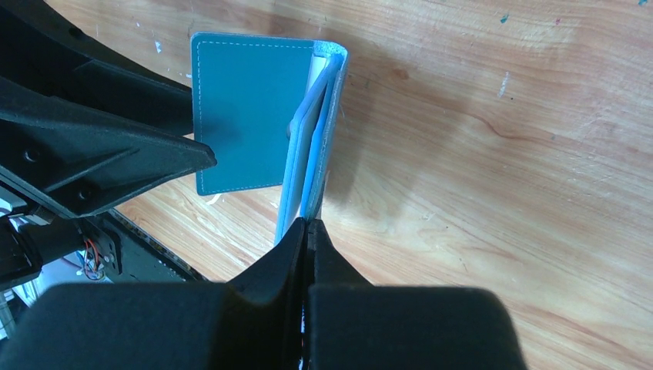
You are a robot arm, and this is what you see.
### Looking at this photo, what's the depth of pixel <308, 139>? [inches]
Depth: 5.4 inches.

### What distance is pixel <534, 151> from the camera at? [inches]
6.2 inches, roughly.

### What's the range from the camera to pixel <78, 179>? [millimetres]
I'd estimate 170 millimetres.

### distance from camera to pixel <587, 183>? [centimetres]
Close to 15.1 centimetres.

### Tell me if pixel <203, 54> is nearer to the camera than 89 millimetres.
Nope.

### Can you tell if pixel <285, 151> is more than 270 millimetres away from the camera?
Nope.

